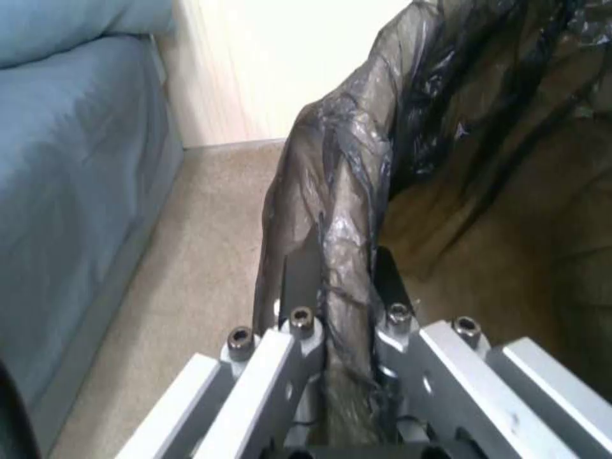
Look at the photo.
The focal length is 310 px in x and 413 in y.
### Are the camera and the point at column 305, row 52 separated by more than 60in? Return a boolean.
False

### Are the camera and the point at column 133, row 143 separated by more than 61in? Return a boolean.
False

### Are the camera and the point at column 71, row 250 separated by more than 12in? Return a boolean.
True

